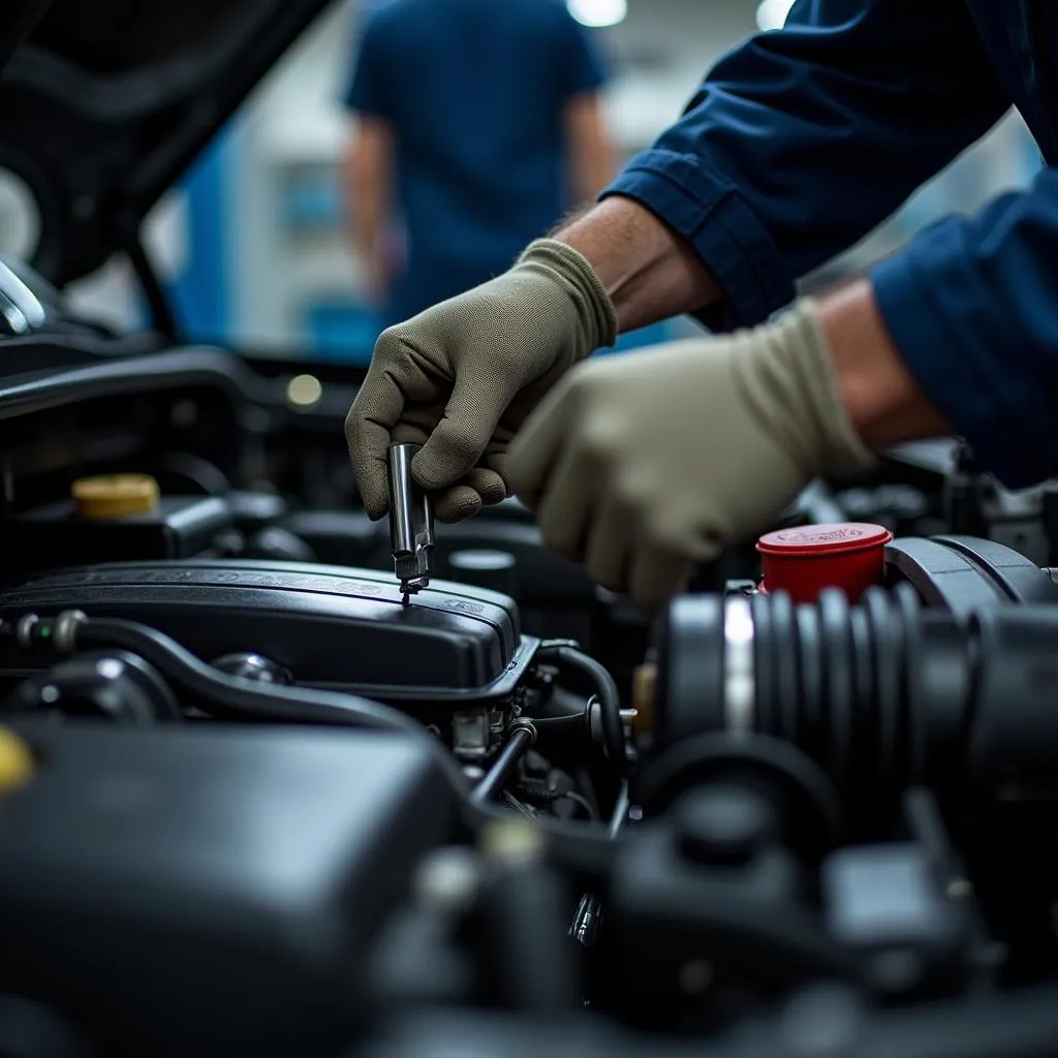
Measured along its longest side, the metal socket tool is about 9.1 cm.
Lengthwise, the glove cuff seen at (817,391) comes in at around 9.1 cm.
In real life, the red reservoir cap seen at (825,559) is about 7.2 cm long.
In reality, the tan work glove seen at (682,449) is 10.9 cm wide.
Edge to edge, the metal socket tool spans 2.7 cm.
In real life, the shirt cuff seen at (954,372) is about 14.0 cm long.
Along the camera's viewing axis, the shirt cuff seen at (954,372) is 103.1 cm out.
